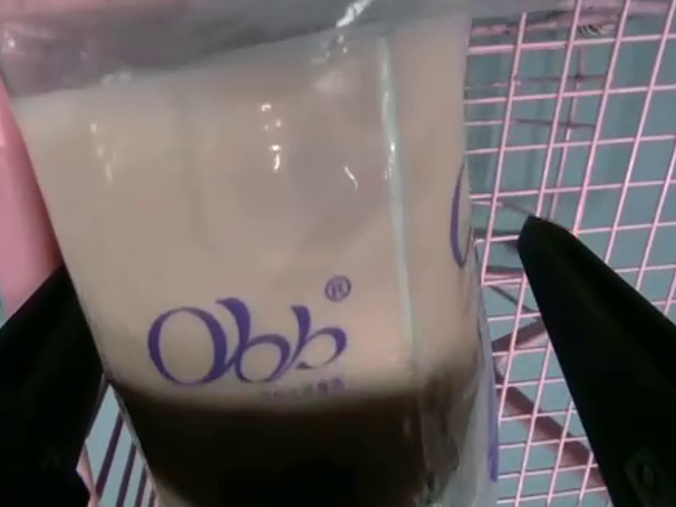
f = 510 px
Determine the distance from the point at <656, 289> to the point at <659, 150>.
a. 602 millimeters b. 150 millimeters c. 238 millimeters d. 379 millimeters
b.
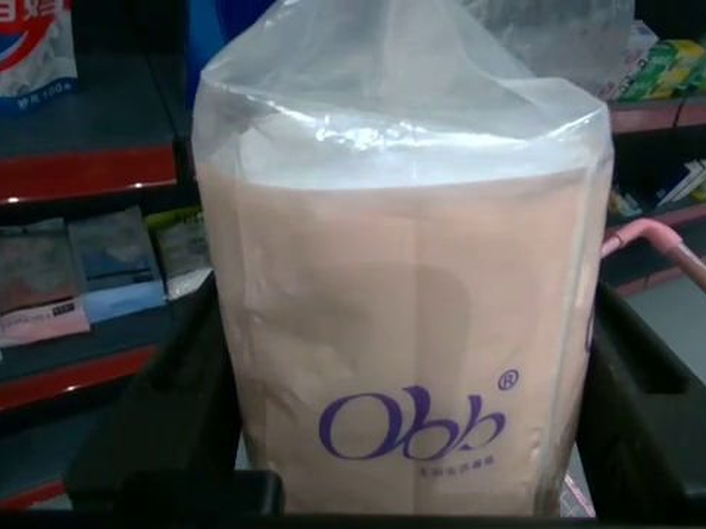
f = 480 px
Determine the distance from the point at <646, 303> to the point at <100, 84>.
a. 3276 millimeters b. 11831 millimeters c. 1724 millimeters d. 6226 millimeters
c.
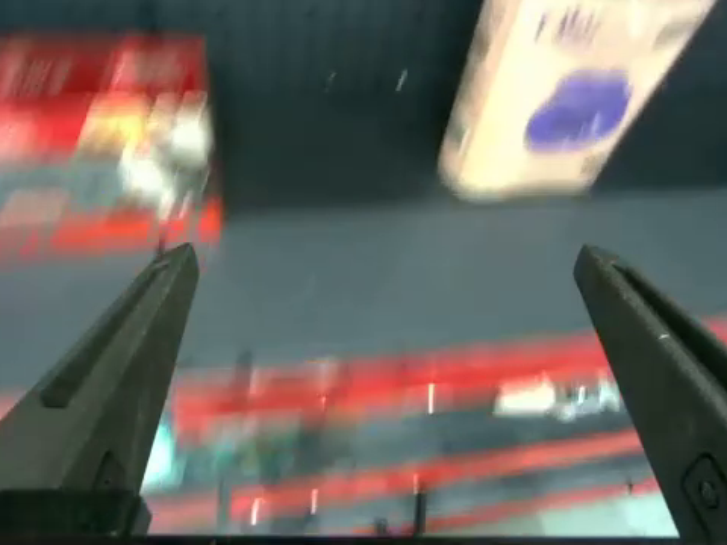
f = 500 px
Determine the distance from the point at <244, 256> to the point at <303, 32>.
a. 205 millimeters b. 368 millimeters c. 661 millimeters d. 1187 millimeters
a.
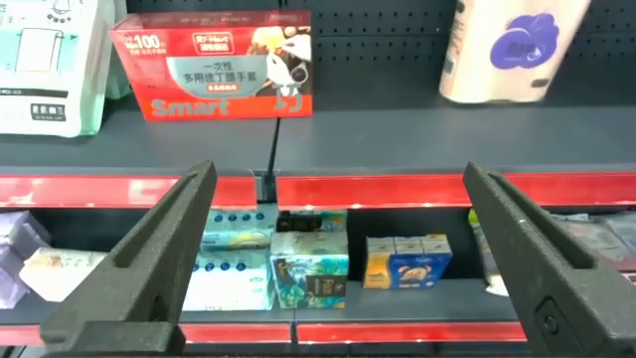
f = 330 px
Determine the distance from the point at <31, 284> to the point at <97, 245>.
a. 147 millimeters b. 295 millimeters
a.
